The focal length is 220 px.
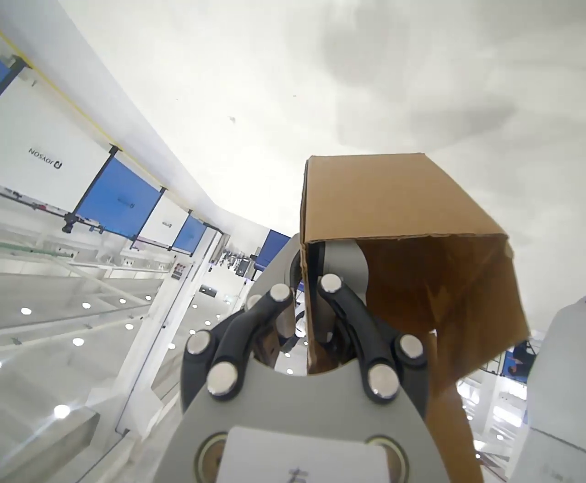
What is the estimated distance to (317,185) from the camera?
125mm

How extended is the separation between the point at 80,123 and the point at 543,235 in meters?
4.226

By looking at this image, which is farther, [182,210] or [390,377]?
[182,210]

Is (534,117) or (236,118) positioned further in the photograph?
(236,118)

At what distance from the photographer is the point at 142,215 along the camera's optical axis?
158.71 inches

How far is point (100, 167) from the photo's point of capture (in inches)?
123.77

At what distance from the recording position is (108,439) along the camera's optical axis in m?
3.340

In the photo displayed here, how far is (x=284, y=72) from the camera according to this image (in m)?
0.175

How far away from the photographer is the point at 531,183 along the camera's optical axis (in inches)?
7.05

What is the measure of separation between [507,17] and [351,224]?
129 millimetres

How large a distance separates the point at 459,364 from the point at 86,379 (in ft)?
19.132

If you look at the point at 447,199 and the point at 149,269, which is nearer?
the point at 447,199

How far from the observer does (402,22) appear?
117 millimetres

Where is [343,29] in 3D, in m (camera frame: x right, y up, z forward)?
(0.026, 0.124, 0.131)

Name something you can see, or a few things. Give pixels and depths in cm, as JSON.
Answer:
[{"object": "carton", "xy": [403, 206], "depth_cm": 10.0}]

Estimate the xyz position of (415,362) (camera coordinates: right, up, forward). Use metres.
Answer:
(0.033, -0.039, 0.062)

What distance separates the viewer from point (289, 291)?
0.279ft

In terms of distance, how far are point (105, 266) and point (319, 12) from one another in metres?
6.063
